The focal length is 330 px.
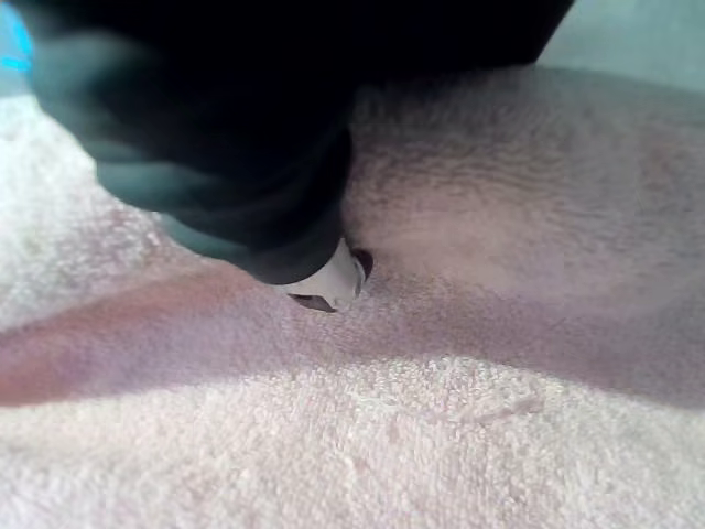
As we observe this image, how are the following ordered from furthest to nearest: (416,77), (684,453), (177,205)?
(684,453) > (416,77) > (177,205)

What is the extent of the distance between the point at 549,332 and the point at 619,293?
0.048 metres

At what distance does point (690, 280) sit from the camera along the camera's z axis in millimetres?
144

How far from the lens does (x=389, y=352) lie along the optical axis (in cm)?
14.0

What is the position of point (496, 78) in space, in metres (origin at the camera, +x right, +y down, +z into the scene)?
(0.047, -0.060, 0.102)

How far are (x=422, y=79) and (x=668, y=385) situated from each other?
0.189 m

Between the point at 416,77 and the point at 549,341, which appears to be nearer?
the point at 416,77

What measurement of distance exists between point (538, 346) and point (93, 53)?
16.2cm

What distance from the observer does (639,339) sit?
0.505ft

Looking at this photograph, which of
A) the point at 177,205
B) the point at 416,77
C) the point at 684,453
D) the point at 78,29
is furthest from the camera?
the point at 684,453

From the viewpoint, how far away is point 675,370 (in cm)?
16.1

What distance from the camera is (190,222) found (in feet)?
0.259

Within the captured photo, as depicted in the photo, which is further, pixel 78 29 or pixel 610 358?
pixel 610 358

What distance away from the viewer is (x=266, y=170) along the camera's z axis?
0.076 metres

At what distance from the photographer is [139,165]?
0.201 ft

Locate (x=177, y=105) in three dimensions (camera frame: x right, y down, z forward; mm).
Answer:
(-25, -26, 50)

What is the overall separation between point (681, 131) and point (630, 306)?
0.240 ft

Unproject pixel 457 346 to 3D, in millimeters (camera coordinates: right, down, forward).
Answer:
(49, 31, 142)

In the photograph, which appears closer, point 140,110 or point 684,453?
point 140,110

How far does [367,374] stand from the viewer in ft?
0.466

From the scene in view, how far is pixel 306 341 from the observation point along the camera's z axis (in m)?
0.131

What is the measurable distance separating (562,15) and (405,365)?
128 mm

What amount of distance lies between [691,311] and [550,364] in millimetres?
62
